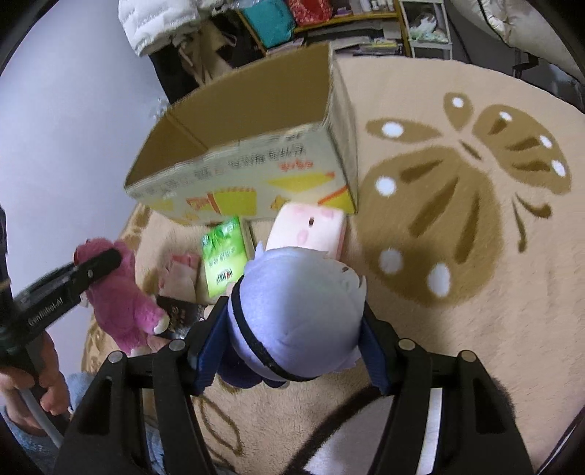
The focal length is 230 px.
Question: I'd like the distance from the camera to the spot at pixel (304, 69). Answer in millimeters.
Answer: 189 millimeters.

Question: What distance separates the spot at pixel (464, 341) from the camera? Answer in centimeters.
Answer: 12.5 centimeters.

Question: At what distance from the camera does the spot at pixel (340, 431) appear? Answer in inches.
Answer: 5.2 inches.

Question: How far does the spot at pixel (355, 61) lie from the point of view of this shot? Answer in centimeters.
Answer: 34.1 centimeters.

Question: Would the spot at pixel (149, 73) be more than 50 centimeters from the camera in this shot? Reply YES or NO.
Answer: YES.

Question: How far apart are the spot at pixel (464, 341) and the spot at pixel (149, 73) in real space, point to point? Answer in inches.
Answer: 60.9 inches.

